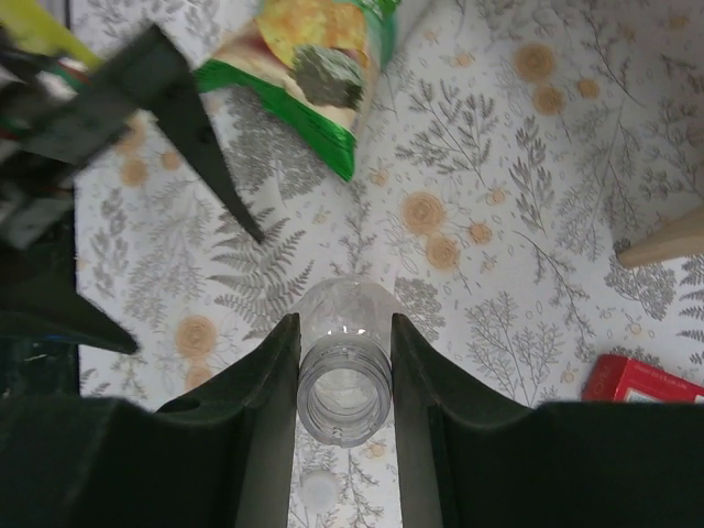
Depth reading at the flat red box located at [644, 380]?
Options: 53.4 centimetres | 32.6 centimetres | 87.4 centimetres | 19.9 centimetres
32.6 centimetres
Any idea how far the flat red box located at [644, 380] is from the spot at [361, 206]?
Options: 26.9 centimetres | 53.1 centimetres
26.9 centimetres
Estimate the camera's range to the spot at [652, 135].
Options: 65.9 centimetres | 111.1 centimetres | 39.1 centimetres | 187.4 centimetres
39.1 centimetres
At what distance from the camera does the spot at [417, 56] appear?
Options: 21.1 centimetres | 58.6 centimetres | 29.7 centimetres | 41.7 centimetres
41.7 centimetres
